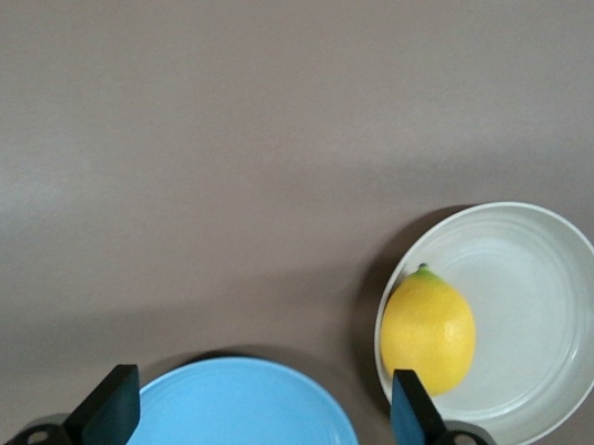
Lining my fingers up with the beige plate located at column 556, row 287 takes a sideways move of 22 cm to the right.
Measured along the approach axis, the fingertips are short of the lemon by 12 cm.
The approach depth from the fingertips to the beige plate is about 18 cm.
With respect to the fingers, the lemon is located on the right.
